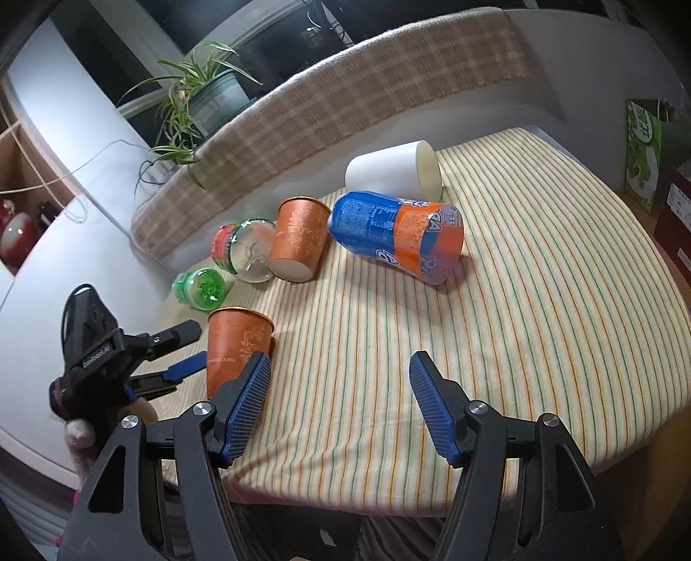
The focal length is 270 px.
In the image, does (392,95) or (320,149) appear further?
(320,149)

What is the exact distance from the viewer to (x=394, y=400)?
17.3 cm

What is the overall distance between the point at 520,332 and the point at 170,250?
716mm

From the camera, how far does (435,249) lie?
0.181m

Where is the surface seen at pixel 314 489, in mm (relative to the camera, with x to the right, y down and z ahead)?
(-19, 150, 154)

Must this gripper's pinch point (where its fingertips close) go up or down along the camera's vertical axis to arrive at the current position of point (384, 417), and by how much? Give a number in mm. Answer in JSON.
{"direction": "down", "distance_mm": 55}

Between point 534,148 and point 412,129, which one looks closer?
point 534,148

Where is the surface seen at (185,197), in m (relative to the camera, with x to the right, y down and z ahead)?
(-0.321, -0.184, 0.459)

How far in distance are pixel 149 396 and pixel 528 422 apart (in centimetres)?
30.3

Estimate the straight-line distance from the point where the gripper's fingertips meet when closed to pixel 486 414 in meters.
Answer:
0.076

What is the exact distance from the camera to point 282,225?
28.8 centimetres

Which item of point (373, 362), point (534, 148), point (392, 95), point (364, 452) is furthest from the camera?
point (392, 95)

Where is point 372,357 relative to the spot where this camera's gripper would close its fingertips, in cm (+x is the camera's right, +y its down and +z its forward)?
(2.4, 1.9, 7.5)

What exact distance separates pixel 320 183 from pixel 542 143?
36.4cm

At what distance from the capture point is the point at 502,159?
256 mm

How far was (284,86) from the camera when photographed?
30.9cm

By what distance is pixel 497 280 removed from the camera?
0.599 feet

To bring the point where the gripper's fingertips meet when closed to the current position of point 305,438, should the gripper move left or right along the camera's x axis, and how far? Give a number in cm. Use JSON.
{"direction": "left", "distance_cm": 2.9}

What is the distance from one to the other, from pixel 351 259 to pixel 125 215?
665mm

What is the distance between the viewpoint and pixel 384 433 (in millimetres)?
161

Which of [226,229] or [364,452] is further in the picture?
[226,229]

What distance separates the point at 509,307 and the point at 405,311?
0.279ft

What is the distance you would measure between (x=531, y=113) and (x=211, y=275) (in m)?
0.591

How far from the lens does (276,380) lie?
238 mm

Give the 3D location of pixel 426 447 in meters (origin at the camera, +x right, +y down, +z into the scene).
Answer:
(0.055, 0.102, 0.140)

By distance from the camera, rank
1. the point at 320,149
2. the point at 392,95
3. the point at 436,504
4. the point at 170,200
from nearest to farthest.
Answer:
the point at 436,504 → the point at 392,95 → the point at 320,149 → the point at 170,200

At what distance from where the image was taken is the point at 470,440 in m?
0.062
